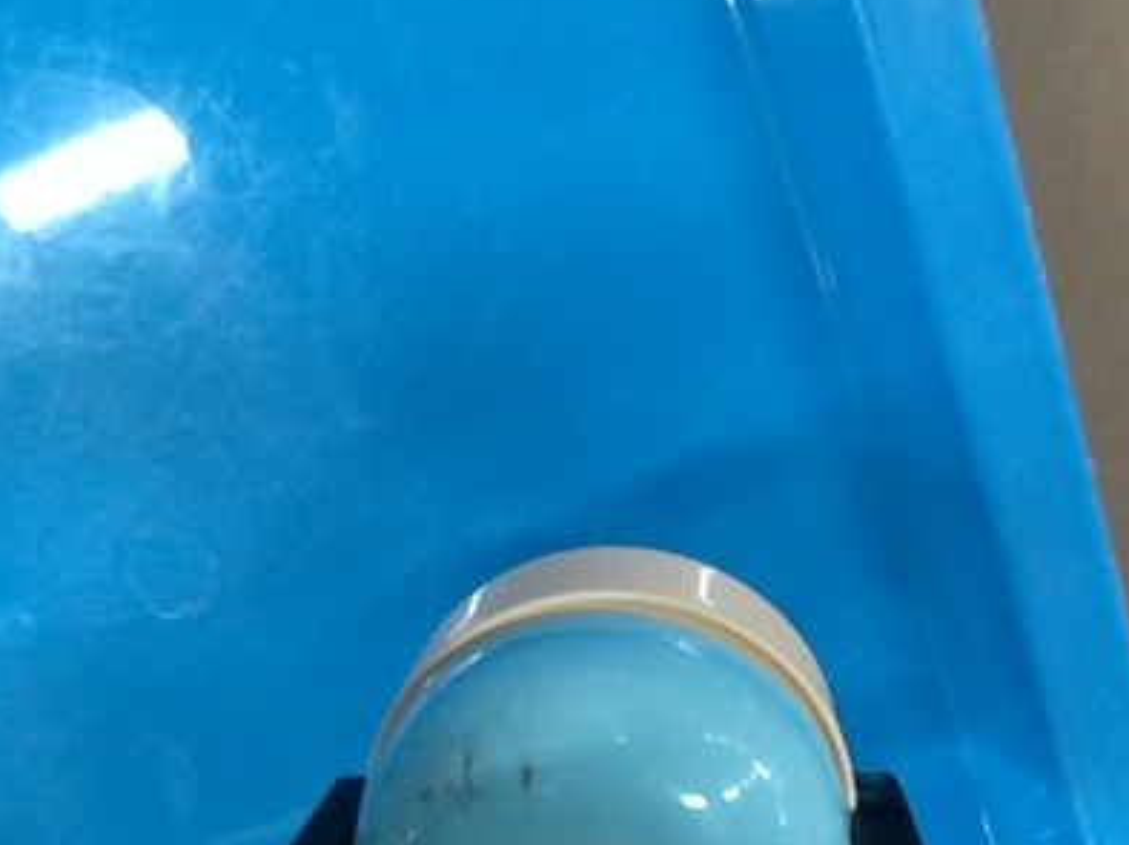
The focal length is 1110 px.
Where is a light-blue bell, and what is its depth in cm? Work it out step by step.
Location: (606, 829)
Edges: (359, 823), (852, 823)
Size in pixels = 852 − 359 = 493 px
Real size ≈ 5.5 cm
Depth = focal length × real size / size in pixels = 1110 × 5.5 / 493 = 12.4 cm
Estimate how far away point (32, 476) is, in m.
0.174
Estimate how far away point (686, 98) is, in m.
0.158
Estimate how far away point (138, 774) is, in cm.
19.2
